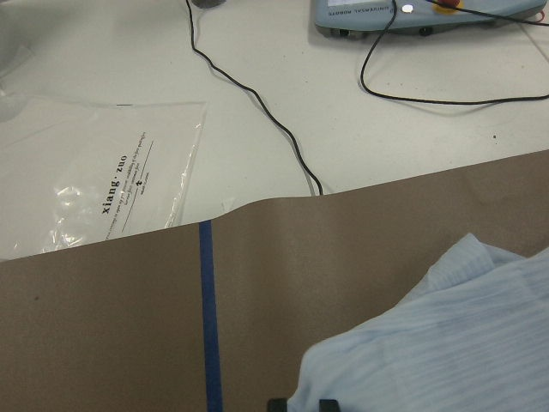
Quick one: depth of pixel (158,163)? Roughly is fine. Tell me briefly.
49 cm, roughly.
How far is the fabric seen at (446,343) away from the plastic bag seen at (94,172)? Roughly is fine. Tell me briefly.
Best guess: 44 cm.
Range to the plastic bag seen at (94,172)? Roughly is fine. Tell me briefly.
Somewhere near 50 cm.
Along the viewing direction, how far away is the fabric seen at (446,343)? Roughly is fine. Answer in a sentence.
I'd say 23 cm.
